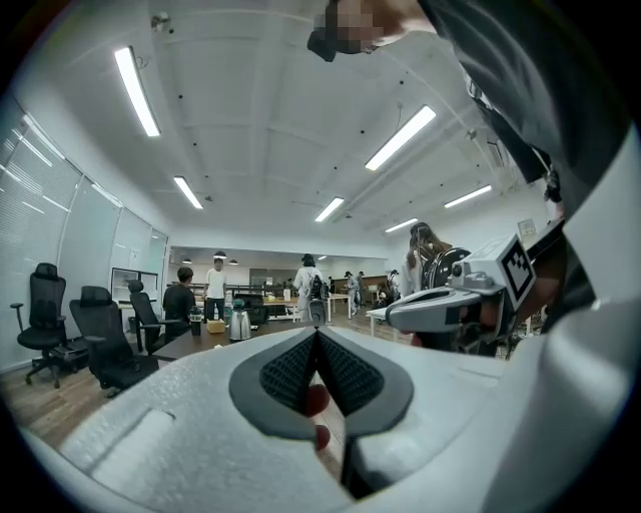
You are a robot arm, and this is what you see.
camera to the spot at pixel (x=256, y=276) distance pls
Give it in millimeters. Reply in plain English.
The camera sees the spot at pixel (x=256, y=276) at a depth of 5752mm.
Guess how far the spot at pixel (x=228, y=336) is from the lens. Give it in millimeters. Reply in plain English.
The spot at pixel (x=228, y=336) lies at roughly 958mm from the camera.
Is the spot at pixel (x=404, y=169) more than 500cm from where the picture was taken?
no
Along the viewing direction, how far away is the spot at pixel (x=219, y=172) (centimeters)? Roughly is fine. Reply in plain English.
The z-distance from the camera to the spot at pixel (x=219, y=172) is 306cm.
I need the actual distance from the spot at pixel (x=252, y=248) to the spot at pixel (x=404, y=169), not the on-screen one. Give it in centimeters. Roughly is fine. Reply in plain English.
Going straight from the spot at pixel (x=252, y=248) to the spot at pixel (x=404, y=169) covers 455cm.
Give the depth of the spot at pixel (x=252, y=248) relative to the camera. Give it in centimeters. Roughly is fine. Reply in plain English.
In camera coordinates, the spot at pixel (x=252, y=248) has a depth of 445cm.
